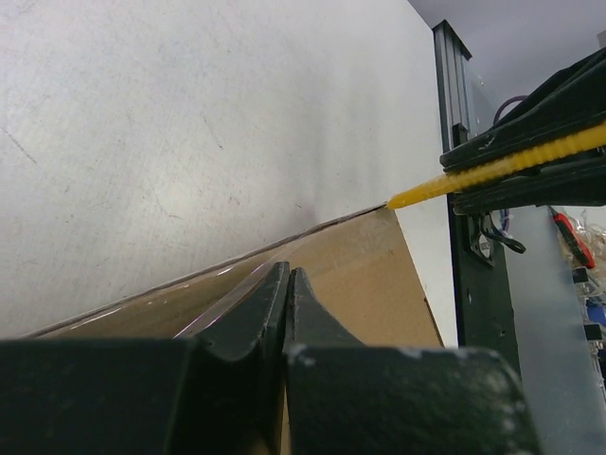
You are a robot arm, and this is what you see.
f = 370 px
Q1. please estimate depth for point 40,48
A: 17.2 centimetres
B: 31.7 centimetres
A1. A

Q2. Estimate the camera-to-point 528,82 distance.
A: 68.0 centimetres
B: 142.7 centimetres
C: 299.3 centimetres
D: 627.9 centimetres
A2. A

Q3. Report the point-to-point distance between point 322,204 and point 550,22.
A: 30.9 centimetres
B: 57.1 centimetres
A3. B

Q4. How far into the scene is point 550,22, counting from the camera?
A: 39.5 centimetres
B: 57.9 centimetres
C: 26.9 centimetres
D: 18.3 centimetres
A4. B

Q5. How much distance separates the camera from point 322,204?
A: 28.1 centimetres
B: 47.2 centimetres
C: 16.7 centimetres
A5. A

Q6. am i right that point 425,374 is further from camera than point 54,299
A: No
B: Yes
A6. A

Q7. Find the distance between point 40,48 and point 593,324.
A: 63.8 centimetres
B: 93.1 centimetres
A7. B

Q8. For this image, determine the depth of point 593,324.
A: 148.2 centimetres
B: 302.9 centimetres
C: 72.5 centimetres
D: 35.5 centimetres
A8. C

